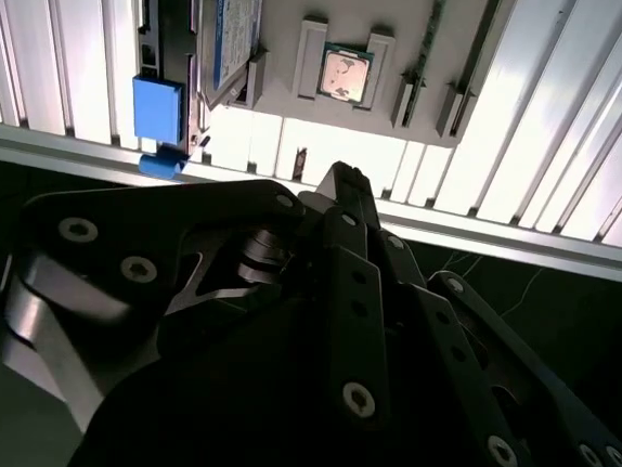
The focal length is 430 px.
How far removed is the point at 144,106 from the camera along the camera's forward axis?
18.2cm

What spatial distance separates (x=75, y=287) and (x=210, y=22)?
0.510 ft

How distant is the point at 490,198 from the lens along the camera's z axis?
373 mm

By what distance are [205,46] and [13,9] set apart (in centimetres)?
23.5

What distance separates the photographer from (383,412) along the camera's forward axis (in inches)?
2.59

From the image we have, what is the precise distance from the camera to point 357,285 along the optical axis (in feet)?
0.304

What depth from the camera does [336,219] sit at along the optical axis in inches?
4.73

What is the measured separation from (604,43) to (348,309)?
0.329 metres

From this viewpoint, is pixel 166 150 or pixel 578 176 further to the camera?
pixel 578 176

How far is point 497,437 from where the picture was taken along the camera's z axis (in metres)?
0.069

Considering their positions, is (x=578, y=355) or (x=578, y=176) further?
(x=578, y=355)

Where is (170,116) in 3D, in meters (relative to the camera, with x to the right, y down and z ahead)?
(-0.060, -0.050, 0.183)

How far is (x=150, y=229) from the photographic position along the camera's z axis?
0.083 metres

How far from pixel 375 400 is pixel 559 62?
331 millimetres

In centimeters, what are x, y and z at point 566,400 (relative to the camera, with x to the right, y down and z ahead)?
(5.6, 3.7, 9.4)

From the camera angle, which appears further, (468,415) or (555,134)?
(555,134)

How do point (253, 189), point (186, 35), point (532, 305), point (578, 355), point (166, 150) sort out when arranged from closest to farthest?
1. point (253, 189)
2. point (186, 35)
3. point (166, 150)
4. point (532, 305)
5. point (578, 355)

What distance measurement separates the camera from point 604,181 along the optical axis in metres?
0.355

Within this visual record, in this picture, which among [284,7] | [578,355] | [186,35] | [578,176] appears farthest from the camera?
[578,355]

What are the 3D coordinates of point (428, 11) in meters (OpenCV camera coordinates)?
(0.080, -0.152, 0.287)

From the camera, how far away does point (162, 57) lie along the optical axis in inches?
6.86

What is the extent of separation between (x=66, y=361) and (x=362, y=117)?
29.3 centimetres

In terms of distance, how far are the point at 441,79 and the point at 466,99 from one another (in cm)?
2.6
